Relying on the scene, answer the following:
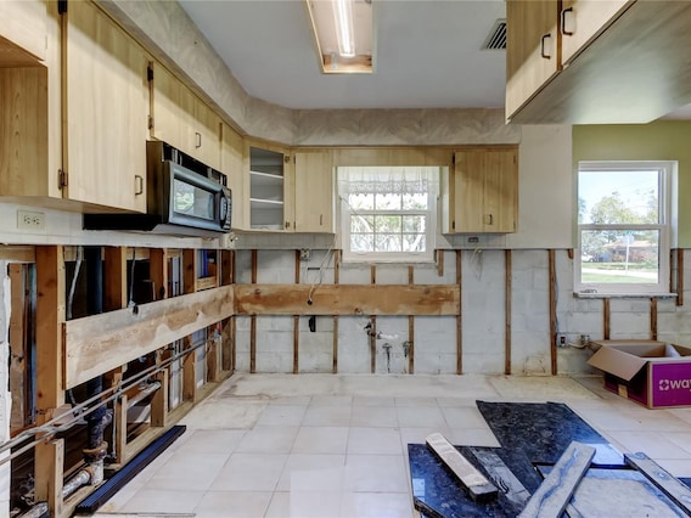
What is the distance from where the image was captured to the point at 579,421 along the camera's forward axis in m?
2.52

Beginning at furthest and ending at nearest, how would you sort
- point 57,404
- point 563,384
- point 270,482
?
point 563,384
point 270,482
point 57,404

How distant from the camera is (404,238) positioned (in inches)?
144

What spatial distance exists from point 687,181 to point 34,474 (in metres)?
5.42

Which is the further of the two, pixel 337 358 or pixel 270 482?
pixel 337 358

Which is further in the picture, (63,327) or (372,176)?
(372,176)

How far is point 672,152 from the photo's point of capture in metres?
3.49

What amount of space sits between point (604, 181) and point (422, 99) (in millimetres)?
2092

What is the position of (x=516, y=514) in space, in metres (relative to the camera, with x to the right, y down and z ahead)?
(0.76, 1.13, 1.58)

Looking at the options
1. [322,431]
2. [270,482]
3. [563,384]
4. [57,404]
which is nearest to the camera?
[57,404]

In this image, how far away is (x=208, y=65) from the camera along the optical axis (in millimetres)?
2258

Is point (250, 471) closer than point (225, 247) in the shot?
Yes

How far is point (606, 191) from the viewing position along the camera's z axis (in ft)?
11.8

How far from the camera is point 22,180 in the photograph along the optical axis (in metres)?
1.27

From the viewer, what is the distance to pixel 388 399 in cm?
297

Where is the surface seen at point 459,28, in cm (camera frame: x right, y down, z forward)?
(67, -136, 211)

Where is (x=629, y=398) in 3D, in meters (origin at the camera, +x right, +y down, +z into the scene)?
(2.33, 1.14, 2.93)

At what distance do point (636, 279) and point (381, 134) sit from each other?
9.61 feet

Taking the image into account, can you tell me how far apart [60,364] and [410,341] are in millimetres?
2760

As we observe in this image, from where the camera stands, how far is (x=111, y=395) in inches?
77.6

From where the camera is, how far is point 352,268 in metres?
3.62

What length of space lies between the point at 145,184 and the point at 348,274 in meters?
2.17

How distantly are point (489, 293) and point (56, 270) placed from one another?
3.36 metres
